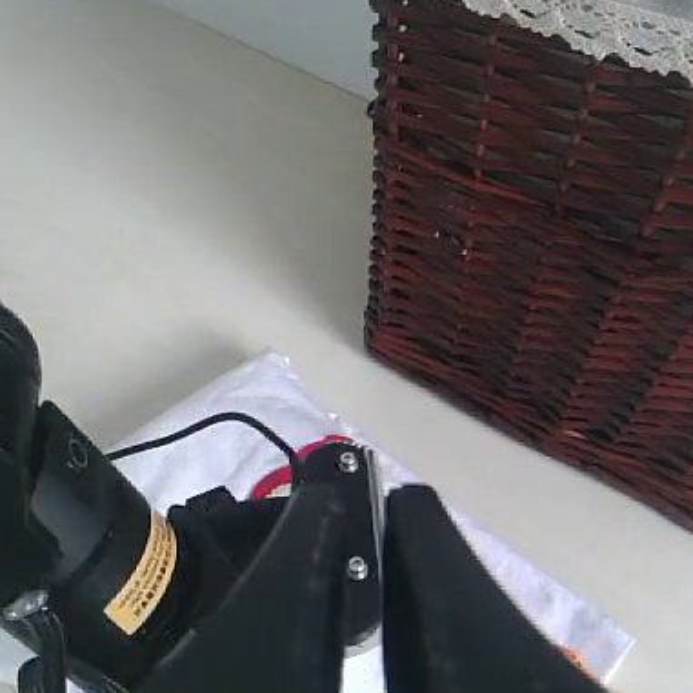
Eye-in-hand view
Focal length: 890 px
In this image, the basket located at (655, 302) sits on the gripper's right.
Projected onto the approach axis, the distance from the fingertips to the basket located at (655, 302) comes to 298 mm.
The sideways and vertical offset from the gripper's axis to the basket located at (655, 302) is 145 mm right and 78 mm down.
